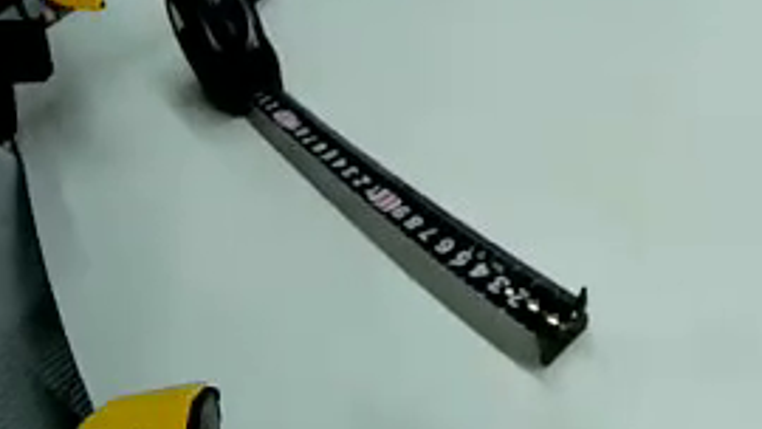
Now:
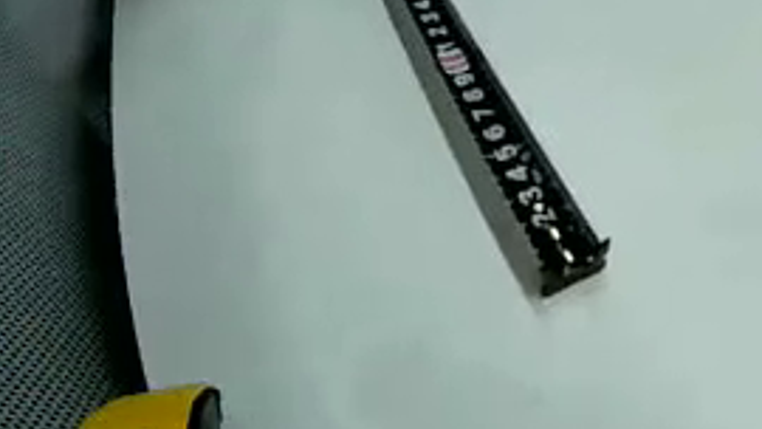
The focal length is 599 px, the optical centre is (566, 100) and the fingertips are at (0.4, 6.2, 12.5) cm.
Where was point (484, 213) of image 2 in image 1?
[456, 312]
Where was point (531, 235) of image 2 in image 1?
[514, 315]
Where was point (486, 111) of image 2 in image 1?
[431, 230]
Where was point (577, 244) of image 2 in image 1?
[558, 307]
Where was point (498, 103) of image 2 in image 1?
[439, 221]
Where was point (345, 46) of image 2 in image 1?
[275, 218]
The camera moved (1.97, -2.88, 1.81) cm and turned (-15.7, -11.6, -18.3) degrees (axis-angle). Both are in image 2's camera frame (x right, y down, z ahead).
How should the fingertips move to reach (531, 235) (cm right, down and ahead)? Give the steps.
Same point in image 1: (514, 315)
Lens distortion: small
Corrected for the turn = (514, 315) rotated by (15.7, 11.6, 18.3) degrees = (598, 137)
Parallax in y = 137 - 235 = -98 px
Pixels from centre = 137 - 100 = 37 px
Depth = (focal length × move down - pixels from centre × move ahead) / parallax = (599 × (-2.88) - 37 × 1.81) / (-98) = (-1725.12 - 66.97) / (-98) = -1792.09 / (-98) = 18.3 cm
Right of the camera = (x - centre x) × depth / focal length = (531 - 566) × 18.3 / 599 = -1.1 cm
Down from the camera = (y - centre y) × depth / focal length = (235 - 100) × 18.3 / 599 = 4.1 cm
From the fingertips = (right, down, depth) - fingertips = (-1.1, 4.1, 18.3) - (0.4, 6.2, 12.5) = (-1.5, -2.1, 5.8) cm
If I closed now, would that point be between the fingertips? no
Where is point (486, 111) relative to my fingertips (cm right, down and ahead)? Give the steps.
Same point in image 1: (431, 230)
Lens distortion: small
Corrected for the turn = (431, 230) rotated by (15.7, 11.6, 18.3) degrees = (547, 37)
Parallax in y = 37 - 111 = -74 px
Pixels from centre = 37 - 100 = -63 px
Depth = (focal length × move down - pixels from centre × move ahead) / parallax = (599 × (-2.88) - (-63) × 1.81) / (-74) = (-1725.12 - (-114.03)) / (-74) = -1611.09 / (-74) = 21.8 cm
Right of the camera = (x - centre x) × depth / focal length = (486 - 566) × 21.8 / 599 = -2.9 cm
Down from the camera = (y - centre y) × depth / focal length = (111 - 100) × 21.8 / 599 = 0.4 cm
From the fingertips = (right, down, depth) - fingertips = (-2.9, 0.4, 21.8) - (0.4, 6.2, 12.5) = (-3.3, -5.8, 9.3) cm
If I closed now, would that point be between the fingertips? no
